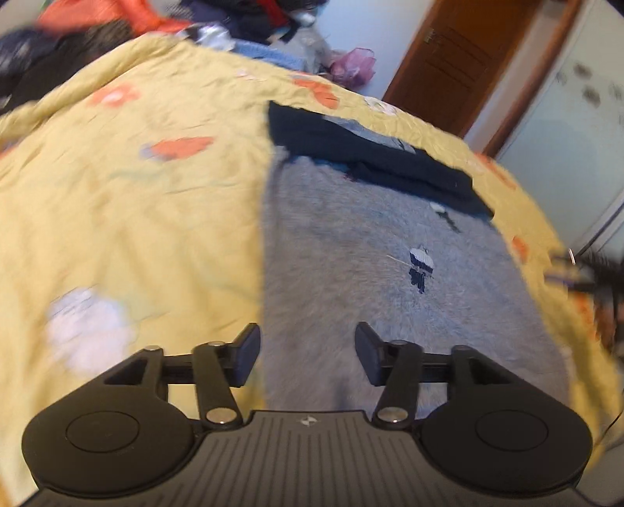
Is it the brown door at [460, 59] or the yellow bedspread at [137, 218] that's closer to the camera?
The yellow bedspread.
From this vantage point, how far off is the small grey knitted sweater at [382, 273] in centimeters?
27.2 cm.
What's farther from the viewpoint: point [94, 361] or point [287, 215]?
Point [287, 215].
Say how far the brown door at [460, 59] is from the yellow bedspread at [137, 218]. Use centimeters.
265.6 cm.
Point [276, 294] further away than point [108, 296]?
Yes.
